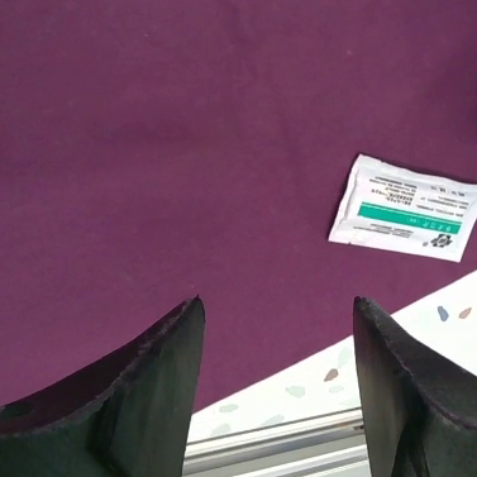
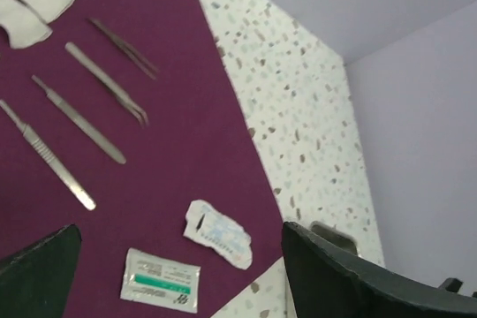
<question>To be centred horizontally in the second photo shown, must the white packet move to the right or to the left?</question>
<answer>Right</answer>
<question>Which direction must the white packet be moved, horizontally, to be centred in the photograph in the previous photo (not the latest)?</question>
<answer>Left</answer>
